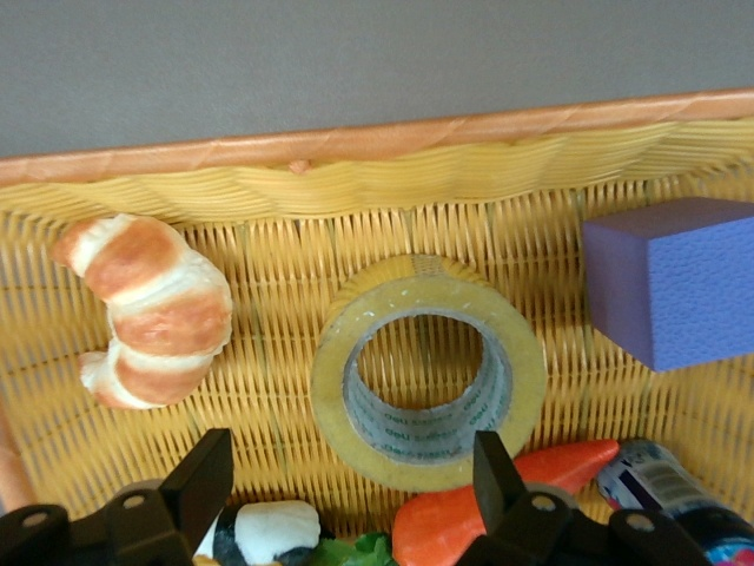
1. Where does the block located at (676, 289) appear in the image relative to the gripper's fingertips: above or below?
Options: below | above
above
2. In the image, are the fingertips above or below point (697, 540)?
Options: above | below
above
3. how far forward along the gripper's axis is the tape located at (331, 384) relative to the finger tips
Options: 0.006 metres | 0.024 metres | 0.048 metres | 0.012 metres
0.048 metres
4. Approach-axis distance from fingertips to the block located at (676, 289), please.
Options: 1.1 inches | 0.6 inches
1.1 inches
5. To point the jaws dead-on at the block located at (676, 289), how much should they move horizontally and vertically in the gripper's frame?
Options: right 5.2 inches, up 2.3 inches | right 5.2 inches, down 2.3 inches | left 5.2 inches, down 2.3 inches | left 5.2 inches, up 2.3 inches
right 5.2 inches, up 2.3 inches
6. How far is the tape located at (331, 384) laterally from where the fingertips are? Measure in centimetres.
left 1.2 centimetres
